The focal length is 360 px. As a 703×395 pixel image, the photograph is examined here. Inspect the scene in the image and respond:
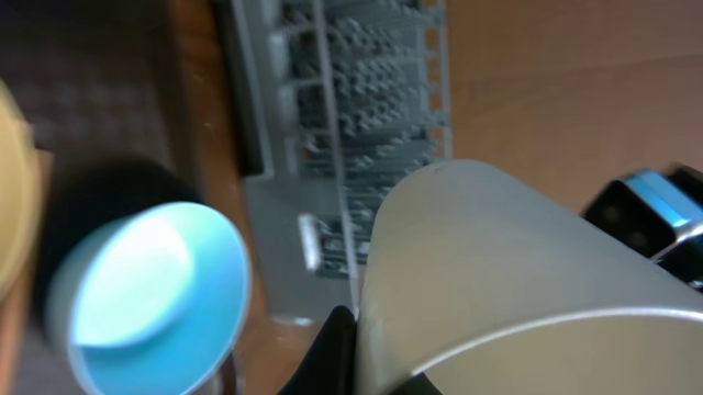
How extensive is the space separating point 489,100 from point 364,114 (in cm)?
40.6

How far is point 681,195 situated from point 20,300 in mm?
341

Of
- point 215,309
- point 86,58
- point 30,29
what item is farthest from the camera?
point 215,309

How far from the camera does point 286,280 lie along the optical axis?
350 millimetres

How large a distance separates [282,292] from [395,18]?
0.46 m

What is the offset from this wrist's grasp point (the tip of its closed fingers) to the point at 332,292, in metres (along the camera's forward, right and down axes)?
(0.240, -0.020, 0.055)

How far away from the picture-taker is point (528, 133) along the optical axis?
0.81 m

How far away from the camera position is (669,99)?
70.5cm

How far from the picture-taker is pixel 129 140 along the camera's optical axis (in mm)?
231

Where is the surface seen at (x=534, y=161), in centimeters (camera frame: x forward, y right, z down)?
(82.4, 41.7, -8.5)

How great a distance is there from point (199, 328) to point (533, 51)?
2.644 ft

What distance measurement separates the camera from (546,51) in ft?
2.43

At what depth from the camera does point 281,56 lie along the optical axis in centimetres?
27.8

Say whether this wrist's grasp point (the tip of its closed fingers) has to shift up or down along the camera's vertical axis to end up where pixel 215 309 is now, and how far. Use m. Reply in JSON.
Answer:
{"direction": "down", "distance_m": 0.049}

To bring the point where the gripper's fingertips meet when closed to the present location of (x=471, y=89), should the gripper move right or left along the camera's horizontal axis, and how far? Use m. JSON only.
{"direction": "right", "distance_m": 0.270}

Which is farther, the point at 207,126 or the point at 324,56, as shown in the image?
the point at 207,126

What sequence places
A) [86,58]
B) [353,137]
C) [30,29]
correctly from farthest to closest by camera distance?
[353,137] → [86,58] → [30,29]

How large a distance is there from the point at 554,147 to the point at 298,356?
2.320ft

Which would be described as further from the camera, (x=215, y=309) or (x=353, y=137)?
(x=353, y=137)

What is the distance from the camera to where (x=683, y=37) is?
0.67 meters

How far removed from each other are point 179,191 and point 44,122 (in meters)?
0.09

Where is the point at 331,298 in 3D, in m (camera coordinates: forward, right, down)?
(0.339, -0.022, 0.096)

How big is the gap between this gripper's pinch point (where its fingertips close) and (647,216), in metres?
0.18

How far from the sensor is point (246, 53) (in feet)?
0.94

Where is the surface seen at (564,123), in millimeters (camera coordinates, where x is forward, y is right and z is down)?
(777, 460, -164)

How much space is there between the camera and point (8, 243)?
0.16 meters
